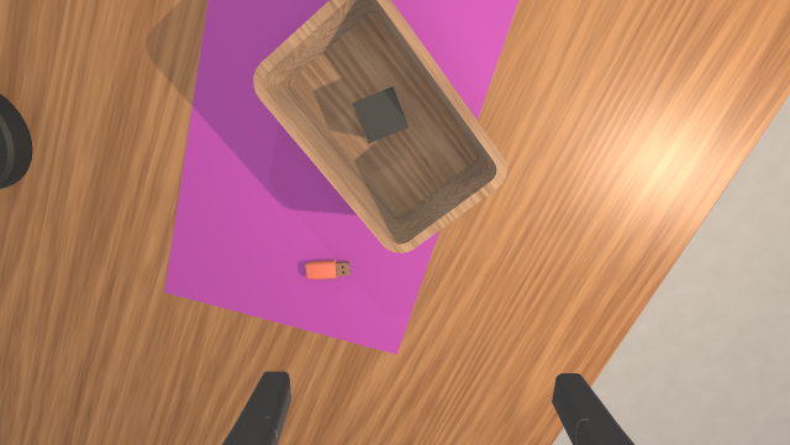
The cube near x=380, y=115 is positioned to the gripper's left.
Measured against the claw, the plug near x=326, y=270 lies left.
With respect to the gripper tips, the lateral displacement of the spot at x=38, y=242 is 33 cm to the left.
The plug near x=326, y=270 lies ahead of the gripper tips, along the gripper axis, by 25 cm.
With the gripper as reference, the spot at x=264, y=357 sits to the left.
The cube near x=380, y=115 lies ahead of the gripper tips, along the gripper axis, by 23 cm.
